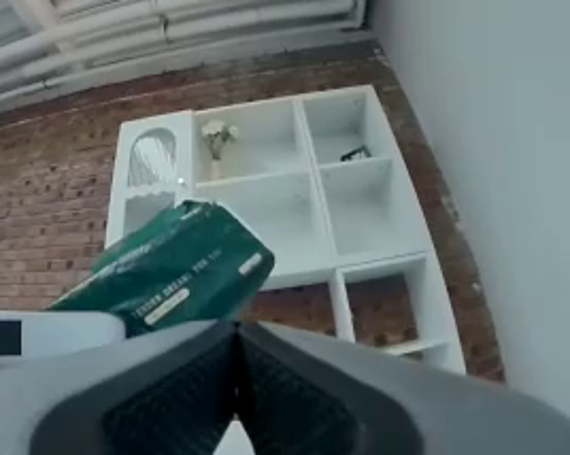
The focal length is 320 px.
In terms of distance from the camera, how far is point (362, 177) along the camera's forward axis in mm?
1165

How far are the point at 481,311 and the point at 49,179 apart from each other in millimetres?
2144

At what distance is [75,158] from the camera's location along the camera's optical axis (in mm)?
1509

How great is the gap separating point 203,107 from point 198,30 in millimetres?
412

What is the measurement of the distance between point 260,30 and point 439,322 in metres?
1.582

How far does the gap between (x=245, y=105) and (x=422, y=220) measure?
75.6 centimetres

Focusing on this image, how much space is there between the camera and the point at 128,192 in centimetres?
104.8

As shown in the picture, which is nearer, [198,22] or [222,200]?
[222,200]

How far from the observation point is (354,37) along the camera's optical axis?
1714 mm

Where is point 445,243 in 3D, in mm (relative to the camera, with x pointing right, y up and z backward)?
(659, -81, -1297)

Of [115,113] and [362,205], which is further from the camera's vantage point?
[115,113]

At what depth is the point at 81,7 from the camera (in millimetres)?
1386

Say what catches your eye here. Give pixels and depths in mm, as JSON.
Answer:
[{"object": "pack", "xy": [162, 264], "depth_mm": 203}]

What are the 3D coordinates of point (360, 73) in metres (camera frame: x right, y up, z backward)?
(0.435, 0.825, -1.616)

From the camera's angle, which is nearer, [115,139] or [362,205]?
[362,205]

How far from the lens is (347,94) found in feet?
3.853

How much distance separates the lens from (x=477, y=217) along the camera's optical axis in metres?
1.211

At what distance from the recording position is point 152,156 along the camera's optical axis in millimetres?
1102
